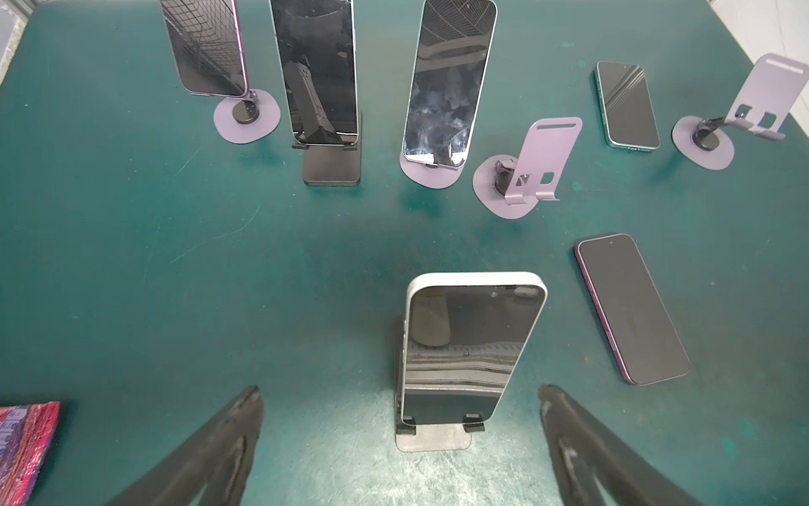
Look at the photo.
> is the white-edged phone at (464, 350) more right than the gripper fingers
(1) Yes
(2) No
1
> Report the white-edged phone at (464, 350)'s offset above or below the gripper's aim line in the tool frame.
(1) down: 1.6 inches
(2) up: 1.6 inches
1
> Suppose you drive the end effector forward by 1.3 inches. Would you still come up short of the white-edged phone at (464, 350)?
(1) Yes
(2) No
1
